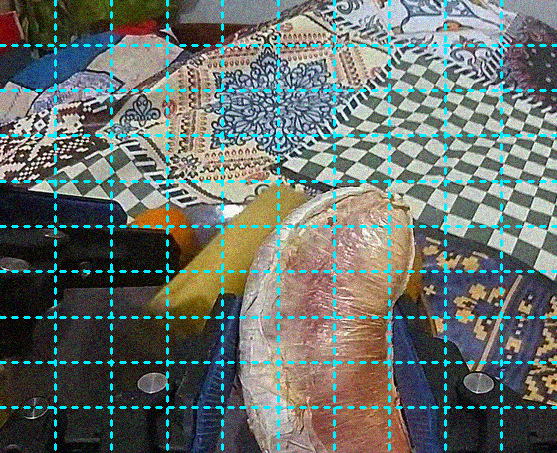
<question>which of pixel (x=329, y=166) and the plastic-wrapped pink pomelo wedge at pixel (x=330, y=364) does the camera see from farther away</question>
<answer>pixel (x=329, y=166)</answer>
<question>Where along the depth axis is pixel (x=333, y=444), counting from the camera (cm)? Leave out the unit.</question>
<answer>9.6</answer>
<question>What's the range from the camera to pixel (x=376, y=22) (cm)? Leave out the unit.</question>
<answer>36.7</answer>
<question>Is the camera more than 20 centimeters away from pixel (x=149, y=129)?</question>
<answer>yep</answer>
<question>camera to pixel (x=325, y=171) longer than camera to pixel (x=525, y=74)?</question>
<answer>nope</answer>
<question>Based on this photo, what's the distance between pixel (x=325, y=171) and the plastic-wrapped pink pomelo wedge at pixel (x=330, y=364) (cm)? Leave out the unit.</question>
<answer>17.9</answer>
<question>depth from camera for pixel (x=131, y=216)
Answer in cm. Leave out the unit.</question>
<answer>25.7</answer>
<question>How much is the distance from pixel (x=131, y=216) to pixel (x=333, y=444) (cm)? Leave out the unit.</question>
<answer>20.5</answer>
